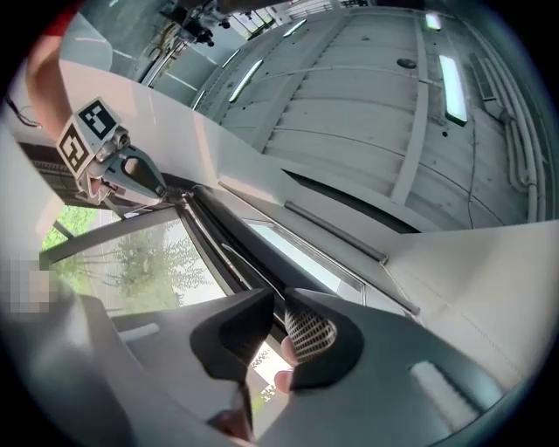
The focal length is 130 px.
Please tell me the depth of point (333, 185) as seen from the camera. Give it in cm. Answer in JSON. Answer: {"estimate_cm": 97.9}
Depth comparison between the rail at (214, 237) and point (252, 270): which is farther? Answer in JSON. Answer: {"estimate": "rail at (214, 237)"}
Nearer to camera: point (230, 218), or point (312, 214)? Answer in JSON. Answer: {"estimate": "point (230, 218)"}
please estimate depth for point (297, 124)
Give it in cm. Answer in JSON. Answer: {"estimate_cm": 145.1}
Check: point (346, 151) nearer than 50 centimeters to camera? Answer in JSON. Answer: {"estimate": false}
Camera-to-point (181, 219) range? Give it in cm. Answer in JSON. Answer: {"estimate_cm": 40.9}
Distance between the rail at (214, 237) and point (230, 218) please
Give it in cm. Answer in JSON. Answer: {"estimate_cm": 5.9}
